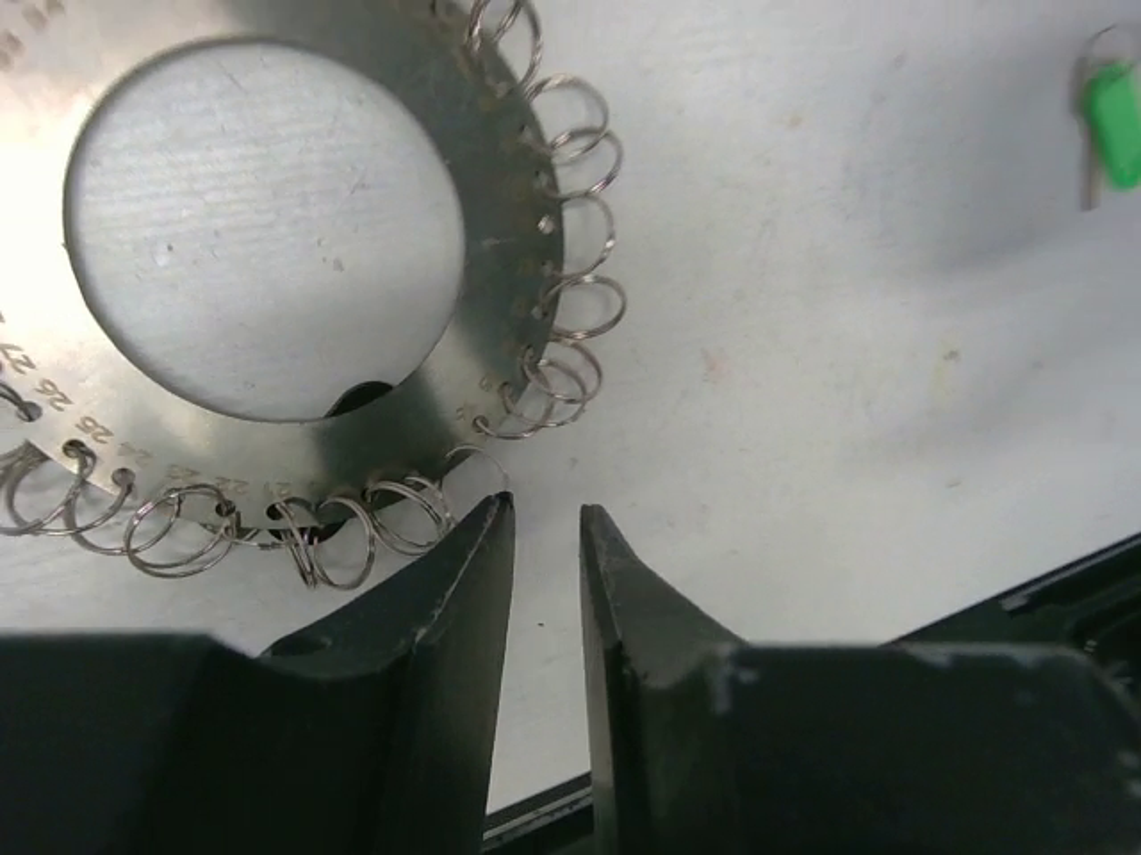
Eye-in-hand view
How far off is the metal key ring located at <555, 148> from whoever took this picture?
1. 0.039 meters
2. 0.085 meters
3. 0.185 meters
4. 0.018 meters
3
